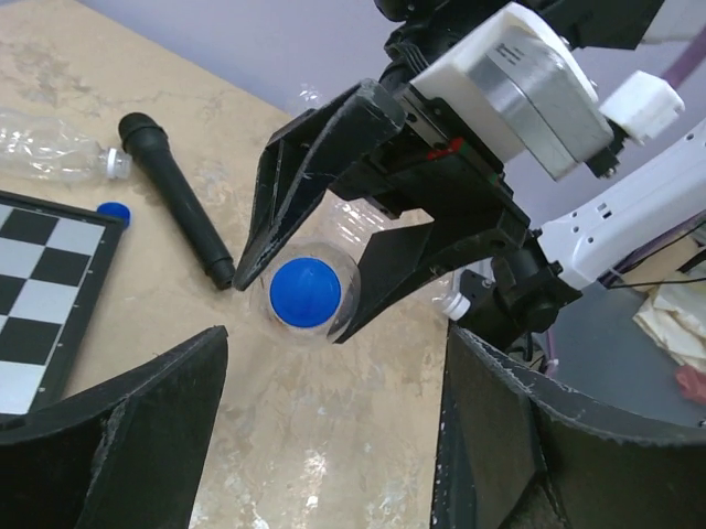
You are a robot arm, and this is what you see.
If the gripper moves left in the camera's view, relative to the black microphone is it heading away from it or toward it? toward it
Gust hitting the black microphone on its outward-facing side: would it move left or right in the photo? right
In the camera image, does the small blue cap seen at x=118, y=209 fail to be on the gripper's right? yes
